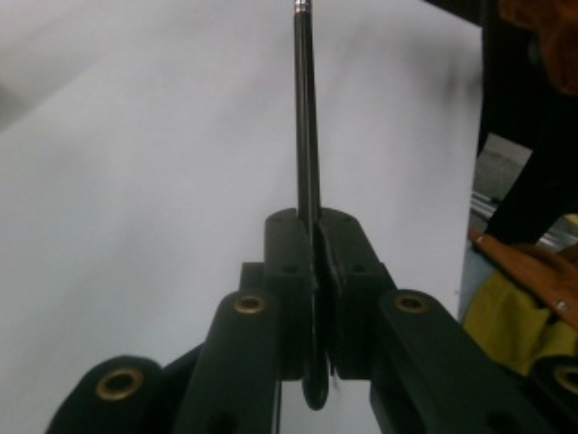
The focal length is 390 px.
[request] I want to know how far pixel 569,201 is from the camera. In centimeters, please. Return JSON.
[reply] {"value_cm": 46.9}
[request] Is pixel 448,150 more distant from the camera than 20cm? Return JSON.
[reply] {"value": true}
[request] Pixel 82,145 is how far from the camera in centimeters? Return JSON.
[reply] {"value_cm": 21.9}
